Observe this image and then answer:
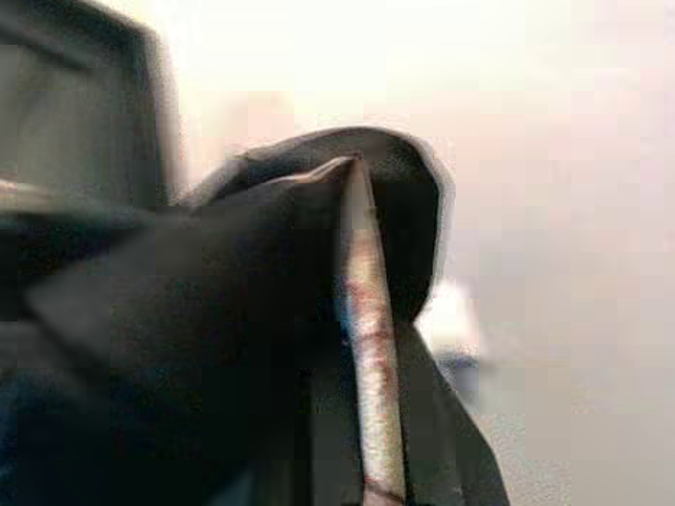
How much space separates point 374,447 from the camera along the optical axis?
0.217 feet

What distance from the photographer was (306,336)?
83 mm

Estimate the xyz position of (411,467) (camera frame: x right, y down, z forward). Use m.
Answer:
(0.008, 0.024, 0.066)

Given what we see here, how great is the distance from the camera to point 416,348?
0.257 ft

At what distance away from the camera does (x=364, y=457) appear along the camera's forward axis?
0.217ft

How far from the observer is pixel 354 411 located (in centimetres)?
7.1

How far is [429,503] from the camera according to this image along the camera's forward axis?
0.063 m

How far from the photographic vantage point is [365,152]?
101mm

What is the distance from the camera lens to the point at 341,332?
0.081 metres

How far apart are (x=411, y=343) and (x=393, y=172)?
0.105ft

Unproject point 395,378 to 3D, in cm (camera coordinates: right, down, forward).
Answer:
(0.7, 1.5, 7.3)

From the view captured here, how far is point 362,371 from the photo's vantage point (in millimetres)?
72

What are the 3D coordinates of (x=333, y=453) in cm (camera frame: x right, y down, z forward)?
(0.0, 2.3, 6.7)
